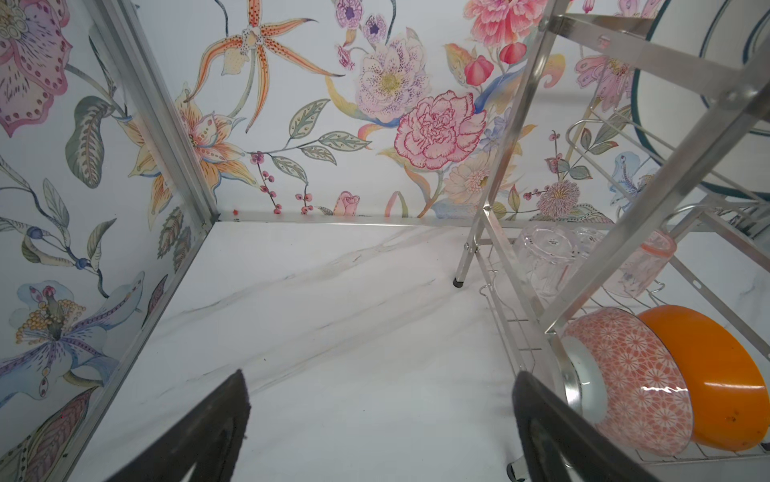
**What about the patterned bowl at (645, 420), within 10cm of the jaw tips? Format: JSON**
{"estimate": false}

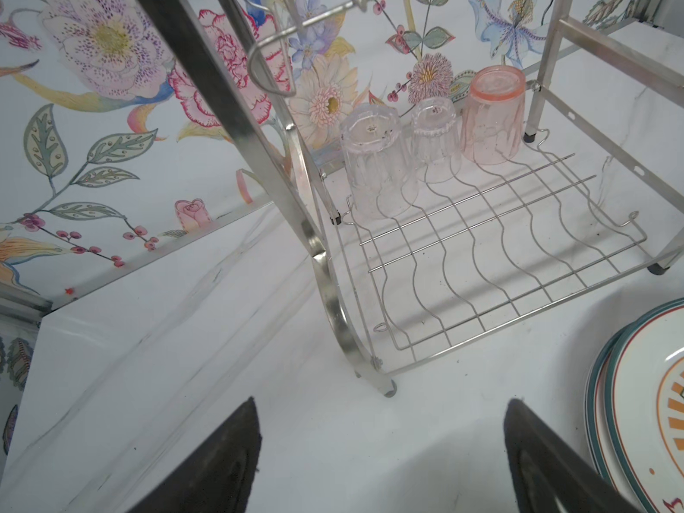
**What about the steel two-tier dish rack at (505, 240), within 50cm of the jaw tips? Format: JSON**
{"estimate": true}

